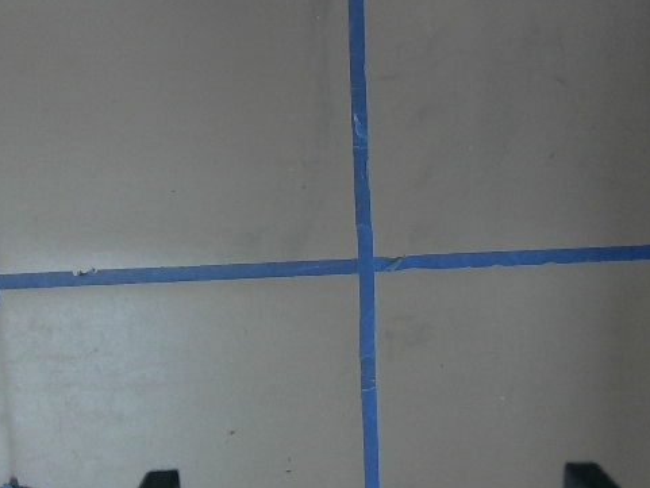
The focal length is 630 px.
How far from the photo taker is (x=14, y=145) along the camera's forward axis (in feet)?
1.305

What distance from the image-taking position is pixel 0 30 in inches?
15.36

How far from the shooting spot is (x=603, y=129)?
0.413 metres

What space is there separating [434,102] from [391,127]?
32 millimetres

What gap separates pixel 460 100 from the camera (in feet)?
1.335

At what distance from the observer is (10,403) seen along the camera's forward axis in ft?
1.362

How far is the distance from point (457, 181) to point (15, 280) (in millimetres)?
295

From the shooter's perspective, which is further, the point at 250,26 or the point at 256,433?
the point at 256,433

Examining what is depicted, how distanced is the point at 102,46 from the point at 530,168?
11.19 inches

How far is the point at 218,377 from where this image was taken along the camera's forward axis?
1.376 ft

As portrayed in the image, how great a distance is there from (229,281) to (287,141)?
99 millimetres

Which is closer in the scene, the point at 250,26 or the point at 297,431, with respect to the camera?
the point at 250,26

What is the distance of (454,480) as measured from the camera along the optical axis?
17.09 inches

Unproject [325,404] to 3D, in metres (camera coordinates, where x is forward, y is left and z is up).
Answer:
(0.424, 0.000, -0.109)

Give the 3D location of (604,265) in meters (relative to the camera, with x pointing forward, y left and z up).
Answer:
(0.422, -0.188, -0.015)

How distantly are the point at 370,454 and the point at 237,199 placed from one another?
196 millimetres

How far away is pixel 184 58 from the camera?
0.397 metres

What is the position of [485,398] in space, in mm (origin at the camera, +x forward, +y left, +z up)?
(429, -110, -105)

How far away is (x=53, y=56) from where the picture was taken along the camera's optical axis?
0.393 metres

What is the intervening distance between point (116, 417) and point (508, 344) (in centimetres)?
26.8
